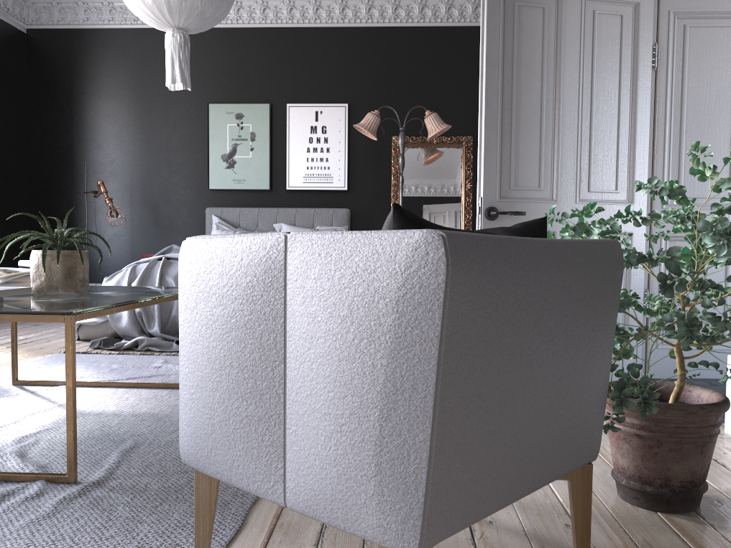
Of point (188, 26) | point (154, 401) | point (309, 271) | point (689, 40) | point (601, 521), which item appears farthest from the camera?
point (188, 26)

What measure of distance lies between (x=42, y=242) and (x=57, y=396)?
5599mm

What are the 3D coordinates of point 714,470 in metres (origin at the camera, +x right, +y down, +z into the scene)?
(1.25, 0.70, 2.26)

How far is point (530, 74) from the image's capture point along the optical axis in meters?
3.63

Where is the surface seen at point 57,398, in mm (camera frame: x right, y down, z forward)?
(-1559, 633, 3211)

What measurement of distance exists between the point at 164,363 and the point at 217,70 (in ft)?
16.4

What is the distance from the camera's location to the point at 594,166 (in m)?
3.73

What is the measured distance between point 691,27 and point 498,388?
361cm

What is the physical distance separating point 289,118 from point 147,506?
657 cm

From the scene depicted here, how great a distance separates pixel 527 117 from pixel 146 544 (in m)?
2.96

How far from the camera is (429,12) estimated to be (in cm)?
776

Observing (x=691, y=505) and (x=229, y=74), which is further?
(x=229, y=74)

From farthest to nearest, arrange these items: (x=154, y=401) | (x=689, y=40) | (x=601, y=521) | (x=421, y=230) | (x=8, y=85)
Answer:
(x=8, y=85) → (x=689, y=40) → (x=154, y=401) → (x=601, y=521) → (x=421, y=230)

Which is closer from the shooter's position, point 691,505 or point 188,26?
point 691,505

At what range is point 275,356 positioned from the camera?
1265 mm

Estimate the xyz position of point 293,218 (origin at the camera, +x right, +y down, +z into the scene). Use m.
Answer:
(-0.88, -0.68, 7.82)

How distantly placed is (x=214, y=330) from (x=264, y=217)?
259 inches

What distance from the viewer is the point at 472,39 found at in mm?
7802

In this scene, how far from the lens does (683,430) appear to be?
1.82 metres

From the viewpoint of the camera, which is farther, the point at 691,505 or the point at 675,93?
the point at 675,93

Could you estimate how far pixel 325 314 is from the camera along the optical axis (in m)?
1.15

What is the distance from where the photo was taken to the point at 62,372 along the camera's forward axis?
12.8 feet

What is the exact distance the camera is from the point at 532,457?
4.13ft
